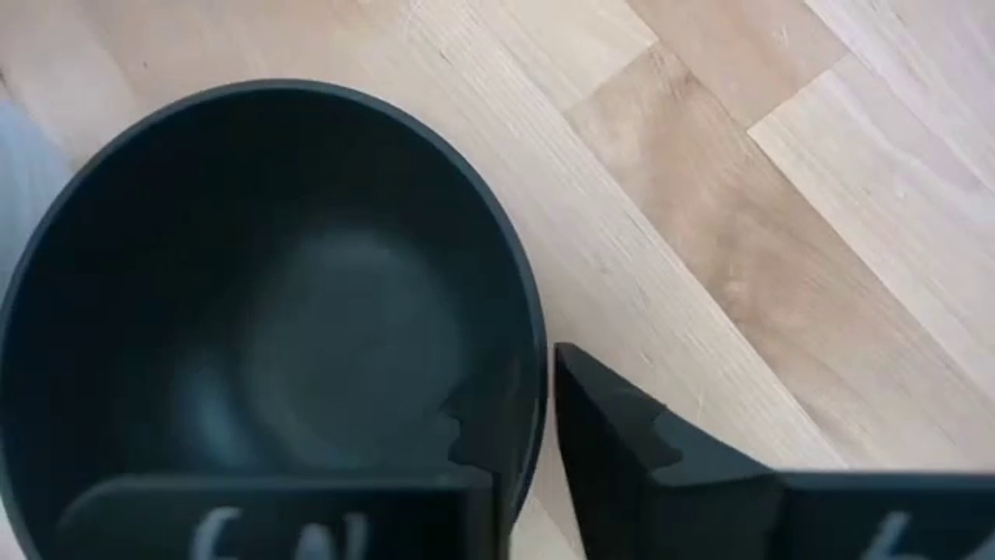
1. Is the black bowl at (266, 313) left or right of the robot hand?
Left
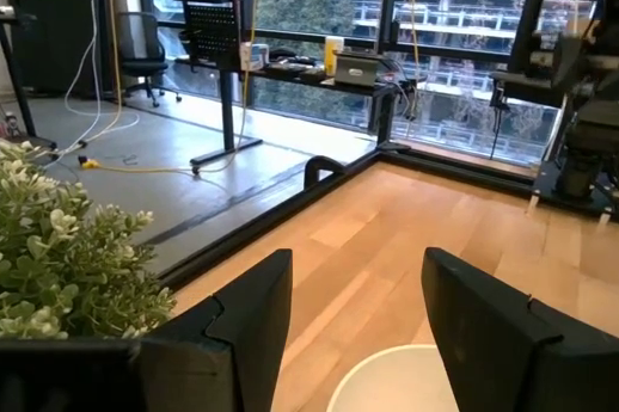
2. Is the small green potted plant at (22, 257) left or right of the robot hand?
Left
